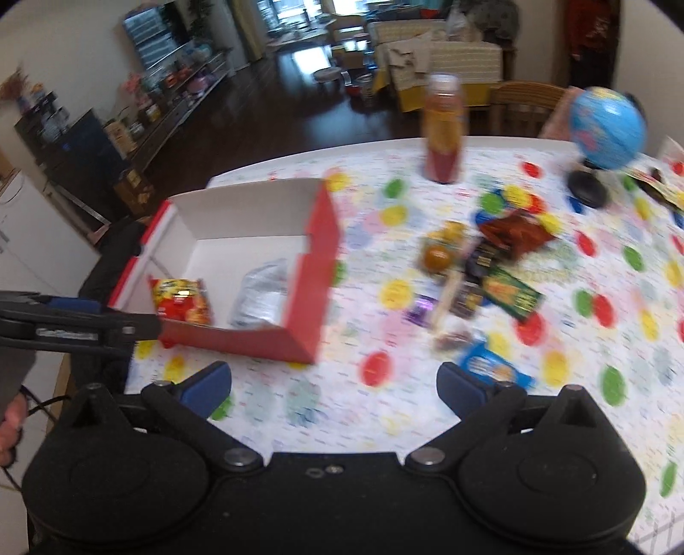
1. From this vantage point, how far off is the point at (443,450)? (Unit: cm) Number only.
5.9
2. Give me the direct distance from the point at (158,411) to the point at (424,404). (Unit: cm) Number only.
30.7
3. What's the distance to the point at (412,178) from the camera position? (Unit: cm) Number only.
51.9
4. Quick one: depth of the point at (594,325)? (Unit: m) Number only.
0.313
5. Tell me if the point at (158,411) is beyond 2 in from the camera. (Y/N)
Y.
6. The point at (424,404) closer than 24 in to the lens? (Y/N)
Y.
